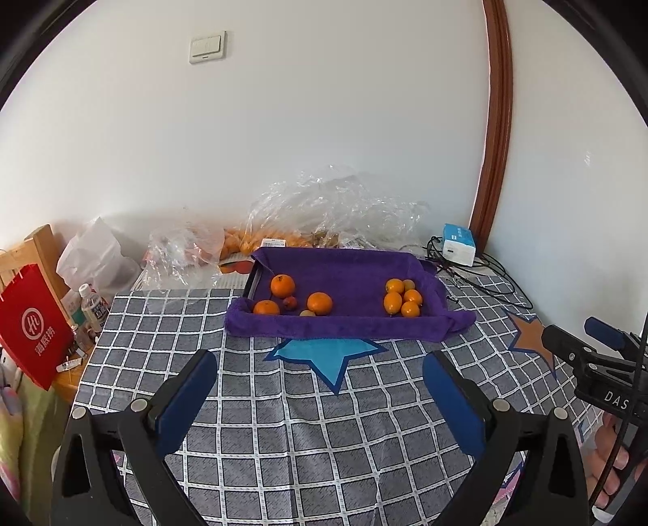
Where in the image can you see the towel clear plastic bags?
(336, 206)

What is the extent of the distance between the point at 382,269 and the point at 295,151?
1.124ft

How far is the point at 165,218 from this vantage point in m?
0.56

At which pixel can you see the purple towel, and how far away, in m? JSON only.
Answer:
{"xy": [352, 279], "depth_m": 0.487}

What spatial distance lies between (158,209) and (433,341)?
2.300 ft

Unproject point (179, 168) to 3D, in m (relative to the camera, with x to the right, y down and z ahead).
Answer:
(-0.351, -0.281, 0.501)

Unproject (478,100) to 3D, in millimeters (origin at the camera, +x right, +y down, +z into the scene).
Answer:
(465, -534, 475)

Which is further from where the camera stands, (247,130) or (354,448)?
(247,130)

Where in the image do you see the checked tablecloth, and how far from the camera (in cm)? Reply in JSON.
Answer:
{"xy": [308, 437], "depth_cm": 23.2}

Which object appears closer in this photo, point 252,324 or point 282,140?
point 252,324

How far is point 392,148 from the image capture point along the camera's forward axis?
556 mm

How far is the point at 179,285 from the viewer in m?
0.42

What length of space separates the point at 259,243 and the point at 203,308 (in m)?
0.21

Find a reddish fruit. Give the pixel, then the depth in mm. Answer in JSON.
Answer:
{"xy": [290, 302], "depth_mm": 396}

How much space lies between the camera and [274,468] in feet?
0.66

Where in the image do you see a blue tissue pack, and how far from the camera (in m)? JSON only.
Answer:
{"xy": [459, 244], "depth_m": 0.552}

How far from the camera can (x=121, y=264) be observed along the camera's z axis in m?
0.50

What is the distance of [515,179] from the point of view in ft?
1.68

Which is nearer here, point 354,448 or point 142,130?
point 354,448

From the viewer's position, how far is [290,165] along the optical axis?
551 mm

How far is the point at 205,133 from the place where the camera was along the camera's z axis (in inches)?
18.45

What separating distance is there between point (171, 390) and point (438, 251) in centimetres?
68.3
